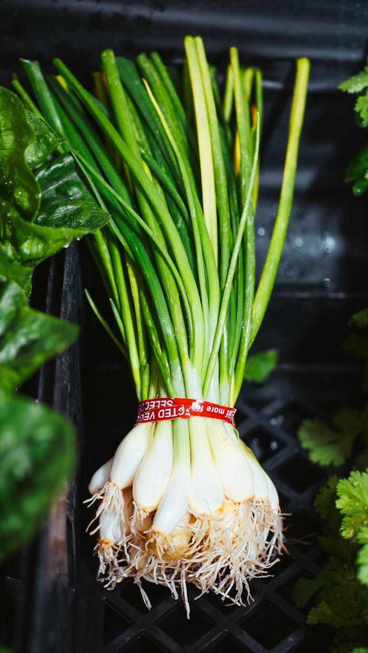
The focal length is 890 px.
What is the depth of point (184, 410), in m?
0.49
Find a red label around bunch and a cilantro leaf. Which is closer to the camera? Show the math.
Red label around bunch: pixel (182, 410), depth ~ 49.2 cm
Cilantro leaf: pixel (331, 438), depth ~ 60.4 cm
Comparison: 49.2 < 60.4
Closer: red label around bunch
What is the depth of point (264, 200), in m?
0.67
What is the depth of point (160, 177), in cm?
52.7
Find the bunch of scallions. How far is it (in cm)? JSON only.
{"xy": [178, 307], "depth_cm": 51.0}
